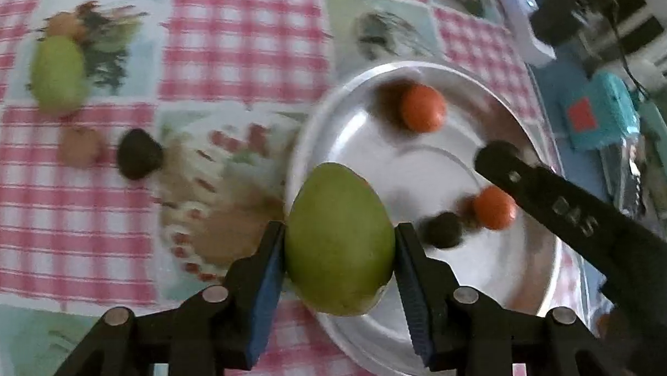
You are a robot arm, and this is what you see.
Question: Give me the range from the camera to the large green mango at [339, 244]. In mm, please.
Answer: Somewhere near 98 mm.

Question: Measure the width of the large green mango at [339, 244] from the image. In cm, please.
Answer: Roughly 3.5 cm.

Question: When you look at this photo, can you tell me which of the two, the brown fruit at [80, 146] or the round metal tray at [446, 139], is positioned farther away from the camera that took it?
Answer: The round metal tray sits farther back.

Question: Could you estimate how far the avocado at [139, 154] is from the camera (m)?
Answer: I'd estimate 0.160 m.

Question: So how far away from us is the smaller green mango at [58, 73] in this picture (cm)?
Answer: Its depth is about 14.2 cm.

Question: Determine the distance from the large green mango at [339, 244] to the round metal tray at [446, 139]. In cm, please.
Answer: I get 19.1 cm.

